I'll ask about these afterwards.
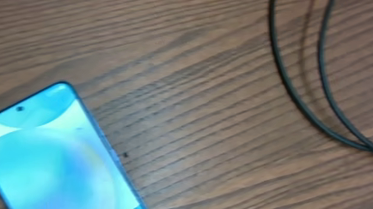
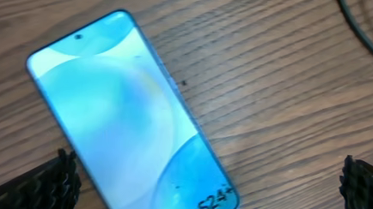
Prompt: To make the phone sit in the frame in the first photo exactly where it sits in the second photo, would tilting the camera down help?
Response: yes

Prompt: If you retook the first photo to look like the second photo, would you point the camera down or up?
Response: down

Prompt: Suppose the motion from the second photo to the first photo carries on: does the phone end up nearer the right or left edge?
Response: left

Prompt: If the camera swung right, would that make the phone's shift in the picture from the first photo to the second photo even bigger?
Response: no

